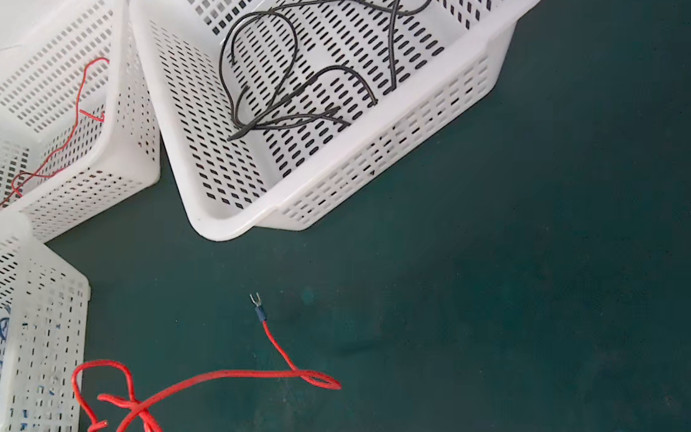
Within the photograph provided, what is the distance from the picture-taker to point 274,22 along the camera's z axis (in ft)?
1.55

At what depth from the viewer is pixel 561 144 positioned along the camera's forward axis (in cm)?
31.1

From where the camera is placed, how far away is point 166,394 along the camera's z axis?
0.36m

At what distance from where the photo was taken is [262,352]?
339 millimetres

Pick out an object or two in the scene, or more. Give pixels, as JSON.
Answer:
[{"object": "black cable", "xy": [276, 70]}]

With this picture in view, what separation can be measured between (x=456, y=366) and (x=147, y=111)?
1.329 ft

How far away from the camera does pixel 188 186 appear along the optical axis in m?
0.29

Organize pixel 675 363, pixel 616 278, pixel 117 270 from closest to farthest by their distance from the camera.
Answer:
pixel 675 363 → pixel 616 278 → pixel 117 270

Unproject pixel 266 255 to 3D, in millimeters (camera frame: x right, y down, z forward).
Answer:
(-72, 34, 371)

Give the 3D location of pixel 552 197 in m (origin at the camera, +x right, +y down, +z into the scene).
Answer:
(0.130, -0.009, 0.300)

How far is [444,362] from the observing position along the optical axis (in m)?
0.29

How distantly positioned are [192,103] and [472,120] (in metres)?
0.24

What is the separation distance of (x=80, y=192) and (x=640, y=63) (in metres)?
0.49

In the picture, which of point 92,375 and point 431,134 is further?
point 92,375

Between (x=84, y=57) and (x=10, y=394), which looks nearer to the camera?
(x=10, y=394)

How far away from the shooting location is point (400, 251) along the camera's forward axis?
32.6 centimetres

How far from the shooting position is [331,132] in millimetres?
384

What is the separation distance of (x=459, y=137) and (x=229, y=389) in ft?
0.87
